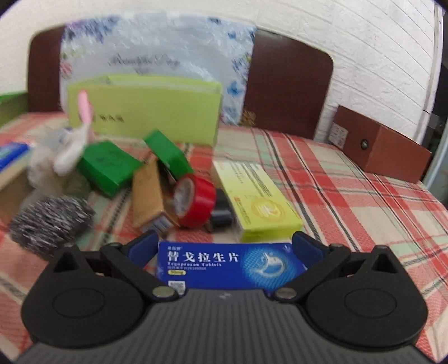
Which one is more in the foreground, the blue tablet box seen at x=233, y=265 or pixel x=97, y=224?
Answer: blue tablet box seen at x=233, y=265
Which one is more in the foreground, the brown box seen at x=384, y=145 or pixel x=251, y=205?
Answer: pixel x=251, y=205
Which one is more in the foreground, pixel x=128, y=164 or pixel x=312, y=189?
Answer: pixel x=128, y=164
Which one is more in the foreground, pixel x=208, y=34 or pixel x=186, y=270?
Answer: pixel x=186, y=270
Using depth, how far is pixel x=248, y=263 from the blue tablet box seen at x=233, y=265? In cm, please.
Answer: 1.1
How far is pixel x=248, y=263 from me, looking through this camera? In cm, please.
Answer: 11.9
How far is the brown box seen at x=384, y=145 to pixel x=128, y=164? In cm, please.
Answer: 47.4
